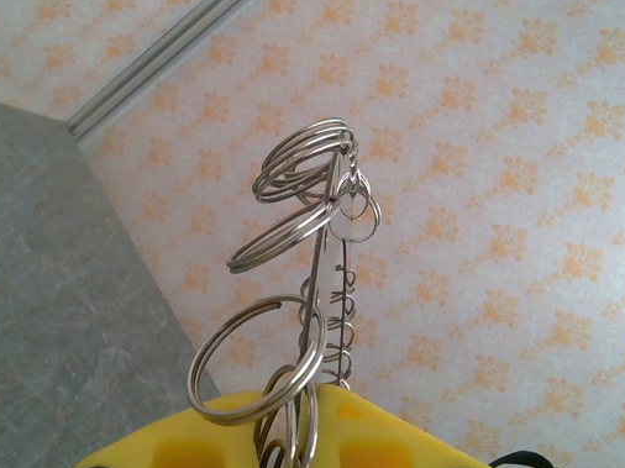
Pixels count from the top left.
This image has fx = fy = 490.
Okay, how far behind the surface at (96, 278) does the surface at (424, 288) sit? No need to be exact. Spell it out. four inches
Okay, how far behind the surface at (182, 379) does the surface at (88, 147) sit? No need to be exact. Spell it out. seven inches
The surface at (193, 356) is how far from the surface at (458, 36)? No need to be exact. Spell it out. twenty-four inches
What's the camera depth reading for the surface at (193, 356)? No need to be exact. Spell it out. twenty-eight inches
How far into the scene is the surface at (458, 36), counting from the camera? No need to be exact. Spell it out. twenty-eight inches
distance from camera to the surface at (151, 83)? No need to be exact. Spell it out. thirty-two inches
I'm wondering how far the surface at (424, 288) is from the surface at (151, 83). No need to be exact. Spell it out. twenty-two inches
